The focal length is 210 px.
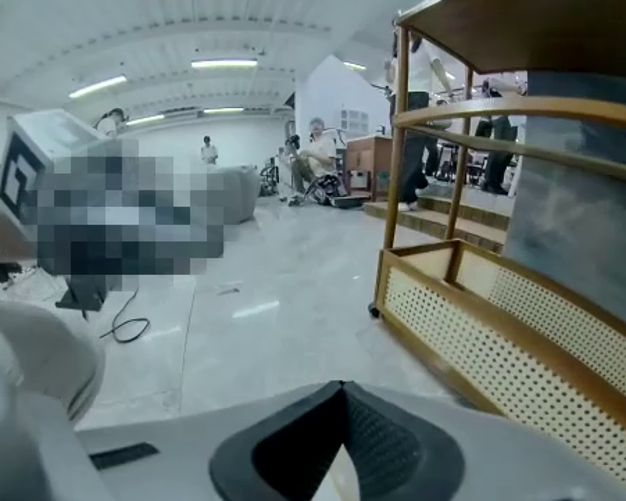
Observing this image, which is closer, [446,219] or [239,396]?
[239,396]

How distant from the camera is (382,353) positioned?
40.5 cm

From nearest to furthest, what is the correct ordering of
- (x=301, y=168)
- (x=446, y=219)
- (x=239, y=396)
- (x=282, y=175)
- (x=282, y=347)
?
1. (x=239, y=396)
2. (x=282, y=347)
3. (x=446, y=219)
4. (x=301, y=168)
5. (x=282, y=175)

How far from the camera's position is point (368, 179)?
2.622 m

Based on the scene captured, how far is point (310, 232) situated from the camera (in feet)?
4.495

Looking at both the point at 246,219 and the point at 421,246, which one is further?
the point at 246,219

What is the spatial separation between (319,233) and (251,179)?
0.861 meters

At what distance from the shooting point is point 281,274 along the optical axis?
81.4cm

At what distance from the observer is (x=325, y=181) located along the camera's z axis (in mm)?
2553

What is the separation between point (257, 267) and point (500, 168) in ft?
9.242

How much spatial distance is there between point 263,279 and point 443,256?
2.030ft

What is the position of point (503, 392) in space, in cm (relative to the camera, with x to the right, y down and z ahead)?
(26.6, 19.6, 17.9)

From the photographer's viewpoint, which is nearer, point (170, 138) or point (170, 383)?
point (170, 383)

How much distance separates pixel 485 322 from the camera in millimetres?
220

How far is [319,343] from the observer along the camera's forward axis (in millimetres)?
454

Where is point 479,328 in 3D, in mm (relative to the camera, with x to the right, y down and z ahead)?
(238, 108, 228)

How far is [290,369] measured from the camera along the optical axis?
0.387 metres

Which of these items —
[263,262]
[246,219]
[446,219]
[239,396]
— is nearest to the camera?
[239,396]

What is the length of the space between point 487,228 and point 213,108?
747.6 cm

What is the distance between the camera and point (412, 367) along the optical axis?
0.356 metres

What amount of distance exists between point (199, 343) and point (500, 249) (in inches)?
51.02

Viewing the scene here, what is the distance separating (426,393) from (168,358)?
577 millimetres

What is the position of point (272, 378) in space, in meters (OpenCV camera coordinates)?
(-0.087, 0.251, 0.369)
